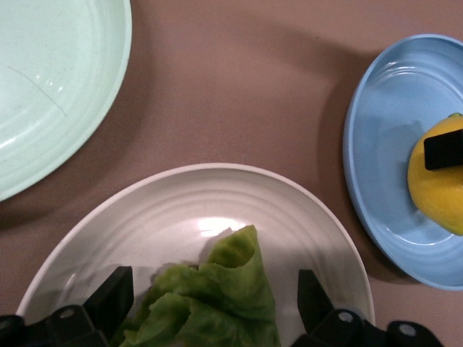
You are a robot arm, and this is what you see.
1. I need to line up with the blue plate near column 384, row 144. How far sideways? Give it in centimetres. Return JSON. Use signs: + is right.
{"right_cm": 13.0}
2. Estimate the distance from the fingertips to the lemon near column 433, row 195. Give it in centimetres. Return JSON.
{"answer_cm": 15.9}
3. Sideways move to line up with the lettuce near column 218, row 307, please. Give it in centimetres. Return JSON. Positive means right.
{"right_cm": 0.2}
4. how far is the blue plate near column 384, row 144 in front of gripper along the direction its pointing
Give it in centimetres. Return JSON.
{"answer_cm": 6.4}
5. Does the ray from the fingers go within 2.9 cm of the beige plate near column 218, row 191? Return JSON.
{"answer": false}
